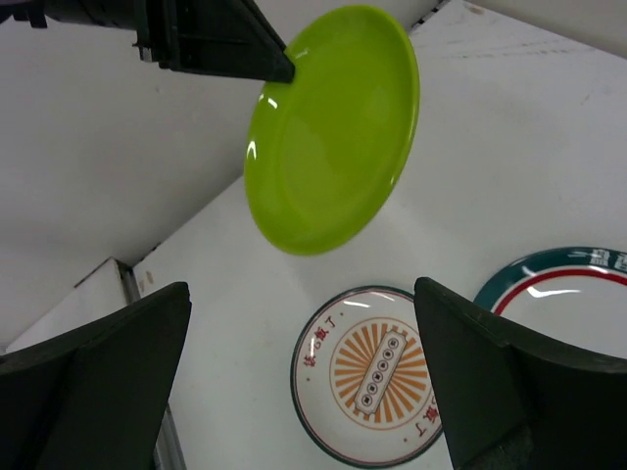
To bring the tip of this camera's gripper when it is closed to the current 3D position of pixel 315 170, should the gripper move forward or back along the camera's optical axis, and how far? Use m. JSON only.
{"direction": "forward", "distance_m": 0.097}

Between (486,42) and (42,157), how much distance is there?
0.638m

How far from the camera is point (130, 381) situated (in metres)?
0.101

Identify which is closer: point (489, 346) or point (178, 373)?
point (489, 346)

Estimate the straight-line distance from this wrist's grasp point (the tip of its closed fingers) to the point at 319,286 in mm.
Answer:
333

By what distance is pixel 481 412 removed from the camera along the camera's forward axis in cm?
8.9

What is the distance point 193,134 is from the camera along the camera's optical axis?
0.609 m

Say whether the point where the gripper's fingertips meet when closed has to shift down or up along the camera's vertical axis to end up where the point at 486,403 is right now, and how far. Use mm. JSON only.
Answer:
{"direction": "down", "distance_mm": 18}

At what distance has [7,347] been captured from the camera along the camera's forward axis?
2.323 feet

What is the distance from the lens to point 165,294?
0.126 m

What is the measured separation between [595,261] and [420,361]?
18.3 centimetres

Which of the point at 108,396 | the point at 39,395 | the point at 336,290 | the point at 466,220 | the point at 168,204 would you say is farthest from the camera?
the point at 168,204

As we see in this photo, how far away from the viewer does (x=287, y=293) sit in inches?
19.55

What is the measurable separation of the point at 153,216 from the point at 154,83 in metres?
0.235

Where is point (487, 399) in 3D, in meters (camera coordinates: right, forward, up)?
(0.038, 0.086, -0.036)

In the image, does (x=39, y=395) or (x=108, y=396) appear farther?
(x=108, y=396)

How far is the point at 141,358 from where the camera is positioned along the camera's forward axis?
107 mm

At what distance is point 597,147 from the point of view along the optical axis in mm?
406

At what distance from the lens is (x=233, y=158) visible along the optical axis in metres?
0.673

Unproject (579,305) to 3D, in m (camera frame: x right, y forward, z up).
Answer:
(0.237, 0.344, -0.060)

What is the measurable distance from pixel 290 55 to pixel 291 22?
36.3cm

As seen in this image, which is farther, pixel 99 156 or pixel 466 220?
pixel 99 156

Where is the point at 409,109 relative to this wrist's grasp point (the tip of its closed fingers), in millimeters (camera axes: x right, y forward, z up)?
(51, 38, 82)

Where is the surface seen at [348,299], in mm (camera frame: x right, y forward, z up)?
(38, 446, -71)

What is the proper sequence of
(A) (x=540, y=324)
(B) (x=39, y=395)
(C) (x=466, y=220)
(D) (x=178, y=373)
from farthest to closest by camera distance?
1. (D) (x=178, y=373)
2. (C) (x=466, y=220)
3. (A) (x=540, y=324)
4. (B) (x=39, y=395)

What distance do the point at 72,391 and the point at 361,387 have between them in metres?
0.359

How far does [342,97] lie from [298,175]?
0.188ft
